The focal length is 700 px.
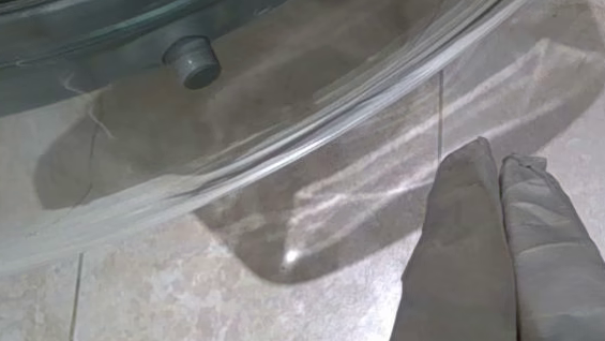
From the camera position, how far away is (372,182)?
0.656 meters

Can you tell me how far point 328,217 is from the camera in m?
0.655

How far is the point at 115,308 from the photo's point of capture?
2.205 ft

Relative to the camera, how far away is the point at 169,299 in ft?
2.179

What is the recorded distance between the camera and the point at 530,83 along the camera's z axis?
649 millimetres

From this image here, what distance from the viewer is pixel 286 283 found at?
0.648 m

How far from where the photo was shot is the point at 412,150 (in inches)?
25.81

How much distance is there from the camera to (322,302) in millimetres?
637

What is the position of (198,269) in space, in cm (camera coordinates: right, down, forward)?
(-9.2, 9.2, 66.6)

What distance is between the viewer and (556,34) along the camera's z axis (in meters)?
0.656

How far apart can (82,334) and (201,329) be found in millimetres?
108

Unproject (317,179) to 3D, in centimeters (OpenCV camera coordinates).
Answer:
(1.6, 0.9, 66.6)

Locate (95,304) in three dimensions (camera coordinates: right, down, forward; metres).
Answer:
(-0.184, 0.123, 0.676)
